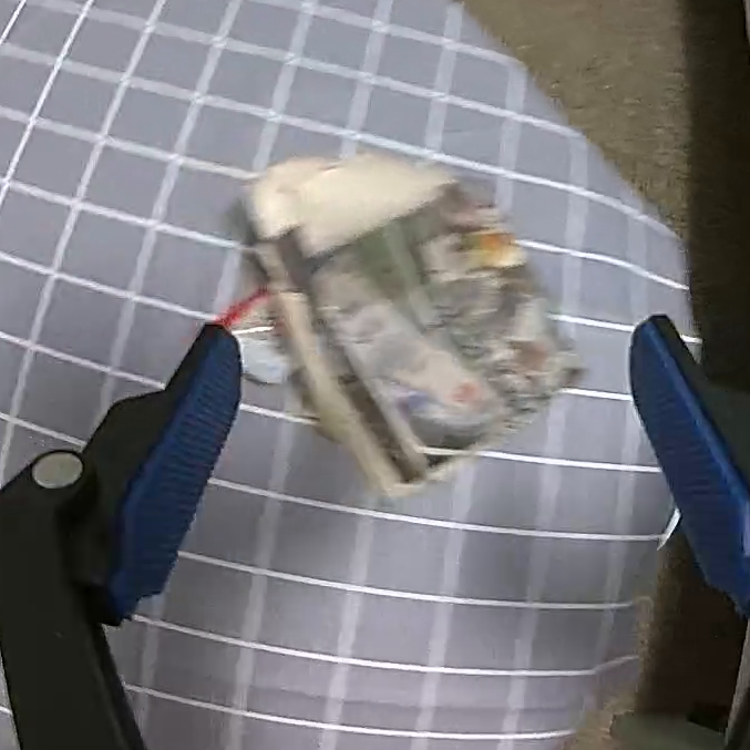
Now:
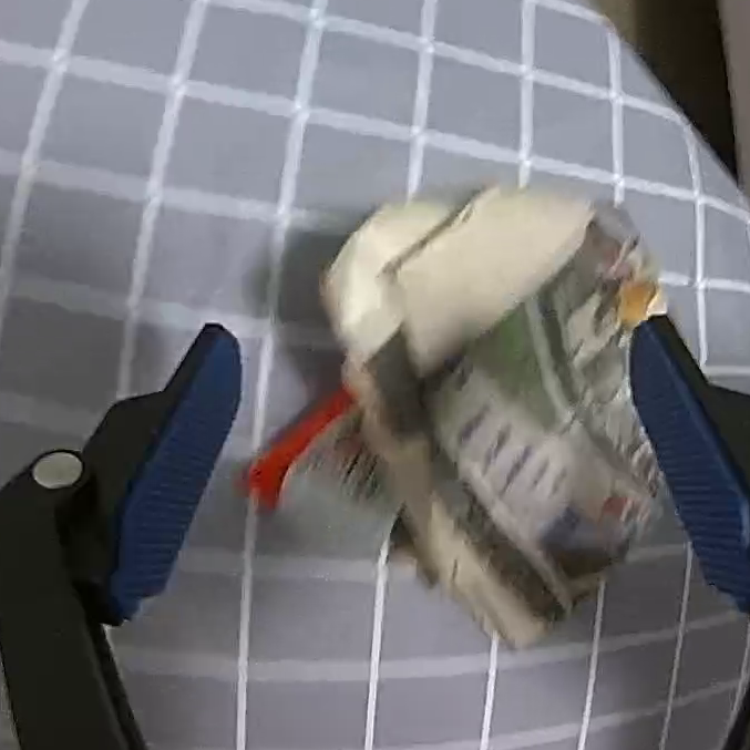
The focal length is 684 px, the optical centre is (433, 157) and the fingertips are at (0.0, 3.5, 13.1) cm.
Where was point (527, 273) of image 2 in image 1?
[387, 208]
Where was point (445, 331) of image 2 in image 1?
[325, 234]
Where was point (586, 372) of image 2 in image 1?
[447, 291]
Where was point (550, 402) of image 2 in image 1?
[413, 308]
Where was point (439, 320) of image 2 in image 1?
[319, 227]
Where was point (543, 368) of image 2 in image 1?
[407, 281]
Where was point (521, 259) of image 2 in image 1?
[382, 198]
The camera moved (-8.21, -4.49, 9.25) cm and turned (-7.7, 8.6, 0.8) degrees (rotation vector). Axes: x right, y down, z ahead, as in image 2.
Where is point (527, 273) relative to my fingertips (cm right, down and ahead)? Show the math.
In image 1: (387, 208)
Lens distortion: small
Corrected for the turn = (387, 208) rotated by (7.7, -8.6, -0.8) degrees = (282, 117)
Parallax in x = 282 - 527 = -245 px
Pixels from centre = 282 - 433 = -151 px
Depth = (focal length × move right - pixels from centre × move ahead) / parallax = (684 × (-8.21) - (-151) × 9.25) / (-245) = (-5615.64 - (-1396.75)) / (-245) = -4218.89 / (-245) = 17.2 cm
Right of the camera = (x - centre x) × depth / focal length = (527 - 433) × 17.2 / 684 = 2.4 cm
Down from the camera = (y - centre y) × depth / focal length = (273 - 157) × 17.2 / 684 = 2.9 cm
From the fingertips = (right, down, depth) - fingertips = (2.4, 2.9, 17.2) - (0.0, 3.5, 13.1) = (2.4, -0.6, 4.1) cm
Between the fingers? no
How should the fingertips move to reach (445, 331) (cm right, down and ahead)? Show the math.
In image 1: (325, 234)
Lens distortion: small
Corrected for the turn = (325, 234) rotated by (7.7, -8.6, -0.8) degrees = (218, 145)
Parallax in x = 218 - 445 = -227 px
Pixels from centre = 218 - 433 = -215 px
Depth = (focal length × move right - pixels from centre × move ahead) / parallax = (684 × (-8.21) - (-215) × 9.25) / (-227) = (-5615.64 - (-1988.75)) / (-227) = -3626.89 / (-227) = 16.0 cm
Right of the camera = (x - centre x) × depth / focal length = (445 - 433) × 16.0 / 684 = 0.3 cm
Down from the camera = (y - centre y) × depth / focal length = (331 - 157) × 16.0 / 684 = 4.1 cm
From the fingertips = (right, down, depth) - fingertips = (0.3, 4.1, 16.0) - (0.0, 3.5, 13.1) = (0.3, 0.6, 2.9) cm
Between the fingers? no
